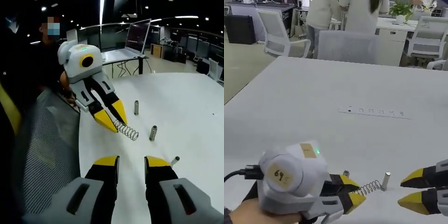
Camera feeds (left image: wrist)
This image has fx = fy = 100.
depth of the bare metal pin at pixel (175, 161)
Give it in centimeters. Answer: approx. 16.3 cm
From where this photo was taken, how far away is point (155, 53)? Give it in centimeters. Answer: approx. 412.4 cm
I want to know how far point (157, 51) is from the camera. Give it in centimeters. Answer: approx. 396.0 cm
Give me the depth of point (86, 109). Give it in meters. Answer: approx. 0.179 m
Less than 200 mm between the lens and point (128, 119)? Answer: no
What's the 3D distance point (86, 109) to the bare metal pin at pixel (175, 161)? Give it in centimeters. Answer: approx. 21.4 cm
